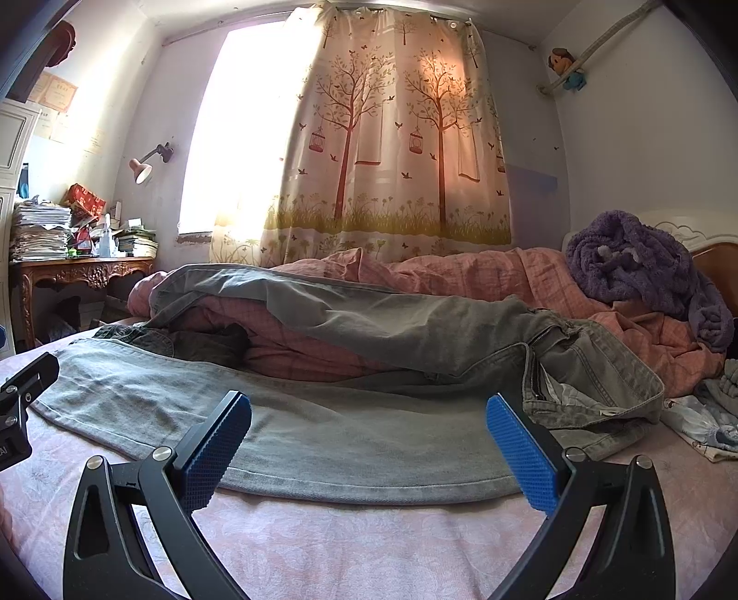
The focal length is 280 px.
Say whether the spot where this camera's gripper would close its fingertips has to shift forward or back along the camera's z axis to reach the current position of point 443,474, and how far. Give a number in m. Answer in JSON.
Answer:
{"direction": "forward", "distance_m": 0.089}

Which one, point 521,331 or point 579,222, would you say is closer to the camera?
point 521,331

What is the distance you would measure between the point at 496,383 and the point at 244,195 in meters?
1.327

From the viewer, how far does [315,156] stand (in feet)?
4.002

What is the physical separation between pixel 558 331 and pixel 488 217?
3.414 ft

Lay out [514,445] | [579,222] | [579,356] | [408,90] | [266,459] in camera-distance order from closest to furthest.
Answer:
[514,445] < [266,459] < [579,356] < [408,90] < [579,222]

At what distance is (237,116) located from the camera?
3.814ft

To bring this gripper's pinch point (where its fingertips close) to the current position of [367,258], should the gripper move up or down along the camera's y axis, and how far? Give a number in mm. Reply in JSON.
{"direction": "up", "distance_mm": 149}

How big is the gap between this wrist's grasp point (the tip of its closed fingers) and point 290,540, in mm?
131

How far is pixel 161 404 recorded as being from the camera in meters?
0.240

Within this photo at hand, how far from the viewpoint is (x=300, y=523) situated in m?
0.158

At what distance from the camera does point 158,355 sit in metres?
0.355

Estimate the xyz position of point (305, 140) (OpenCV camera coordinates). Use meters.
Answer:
(-0.309, -0.830, 1.175)

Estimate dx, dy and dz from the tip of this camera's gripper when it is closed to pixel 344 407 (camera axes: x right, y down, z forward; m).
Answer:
(-0.031, 0.085, 0.215)

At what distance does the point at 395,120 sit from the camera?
1122 mm

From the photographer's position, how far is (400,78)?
1.066 meters

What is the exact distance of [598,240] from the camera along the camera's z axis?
0.528m

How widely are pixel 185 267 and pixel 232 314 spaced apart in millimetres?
172

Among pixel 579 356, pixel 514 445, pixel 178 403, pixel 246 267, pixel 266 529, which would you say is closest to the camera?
pixel 514 445

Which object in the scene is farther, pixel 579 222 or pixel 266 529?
pixel 579 222

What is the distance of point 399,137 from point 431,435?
1.263m

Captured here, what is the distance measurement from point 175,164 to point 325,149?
0.898 metres

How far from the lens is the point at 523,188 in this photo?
131.5 centimetres

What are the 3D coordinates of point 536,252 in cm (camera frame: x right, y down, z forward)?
(49.2, -17.3, 71.6)

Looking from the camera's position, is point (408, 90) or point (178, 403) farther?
point (408, 90)

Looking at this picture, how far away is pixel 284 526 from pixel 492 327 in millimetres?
383

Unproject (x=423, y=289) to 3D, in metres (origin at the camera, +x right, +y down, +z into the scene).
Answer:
(0.126, -0.049, 0.640)
